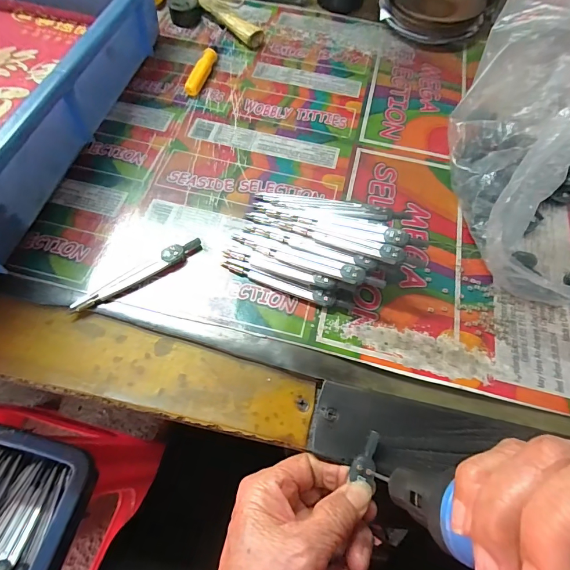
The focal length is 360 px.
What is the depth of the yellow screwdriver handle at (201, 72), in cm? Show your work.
Edge pixels: (214, 48), (187, 96)
Real size ~ 6.1 cm
Size in pixels = sqrt((214 - 187)**2 + (96 - 48)**2) = 55 px
Distance from the camera = focal length * real size / size in pixels = 360 * 6.1 / 55 = 39.9 cm
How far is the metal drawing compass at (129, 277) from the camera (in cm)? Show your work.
Edge pixels: (76, 312), (200, 239)
Real size ~ 11.6 cm
Size in pixels = sqrt((200 - 76)**2 + (312 - 239)**2) = 144 px
Distance from the camera = focal length * real size / size in pixels = 360 * 11.6 / 144 = 29.0 cm
